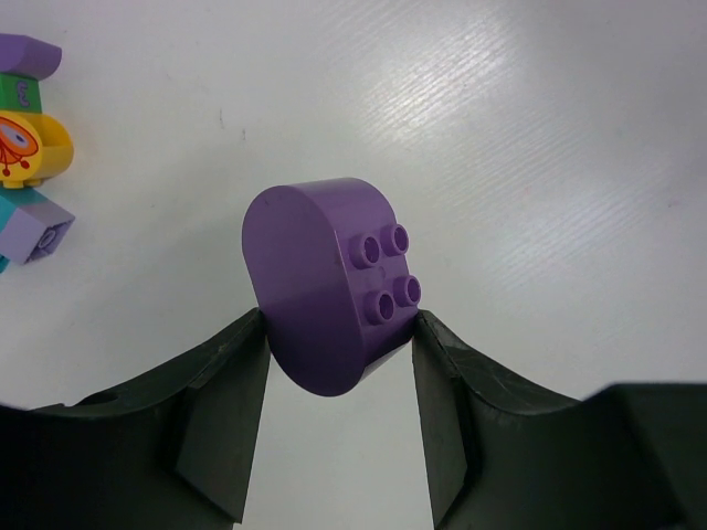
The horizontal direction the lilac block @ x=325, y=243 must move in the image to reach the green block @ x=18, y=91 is left.
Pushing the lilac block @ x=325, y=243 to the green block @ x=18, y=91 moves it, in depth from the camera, farther
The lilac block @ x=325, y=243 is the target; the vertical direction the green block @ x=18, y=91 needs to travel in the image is down.
